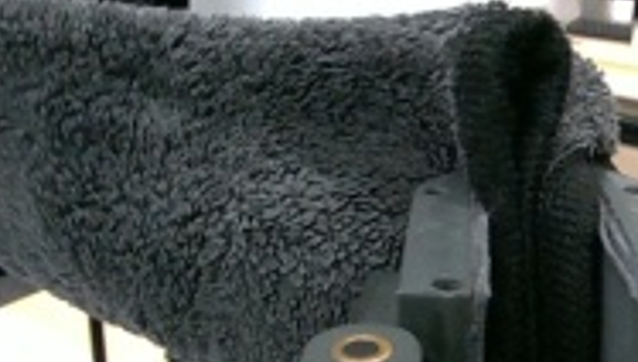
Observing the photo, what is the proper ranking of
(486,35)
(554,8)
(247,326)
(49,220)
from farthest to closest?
(554,8)
(49,220)
(247,326)
(486,35)

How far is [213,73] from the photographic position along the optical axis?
5.05 inches

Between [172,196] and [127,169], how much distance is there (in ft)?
0.048

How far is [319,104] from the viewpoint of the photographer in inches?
4.57

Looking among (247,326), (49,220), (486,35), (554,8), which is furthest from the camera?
(554,8)

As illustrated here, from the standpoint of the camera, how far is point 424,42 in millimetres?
102

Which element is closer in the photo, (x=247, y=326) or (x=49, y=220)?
(x=247, y=326)

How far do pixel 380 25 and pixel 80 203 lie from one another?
7.0cm

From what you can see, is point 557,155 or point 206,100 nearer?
point 557,155

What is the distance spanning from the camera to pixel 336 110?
0.114 meters

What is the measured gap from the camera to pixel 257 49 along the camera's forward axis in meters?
0.124

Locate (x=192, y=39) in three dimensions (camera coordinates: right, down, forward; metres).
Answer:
(-0.021, -0.024, 0.132)

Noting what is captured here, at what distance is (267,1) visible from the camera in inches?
67.76

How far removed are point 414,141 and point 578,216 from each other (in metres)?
0.027

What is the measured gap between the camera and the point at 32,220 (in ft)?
0.506

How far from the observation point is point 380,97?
0.109m

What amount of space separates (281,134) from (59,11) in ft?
0.184

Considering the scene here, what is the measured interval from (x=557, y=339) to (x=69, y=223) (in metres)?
0.098

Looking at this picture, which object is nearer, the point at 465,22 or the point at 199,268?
the point at 465,22

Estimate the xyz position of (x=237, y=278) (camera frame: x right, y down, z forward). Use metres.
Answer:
(-0.012, 0.015, 0.118)

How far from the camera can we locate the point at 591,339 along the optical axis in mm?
85

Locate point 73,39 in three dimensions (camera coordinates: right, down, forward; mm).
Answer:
(-44, -26, 146)

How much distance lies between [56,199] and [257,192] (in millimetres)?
50
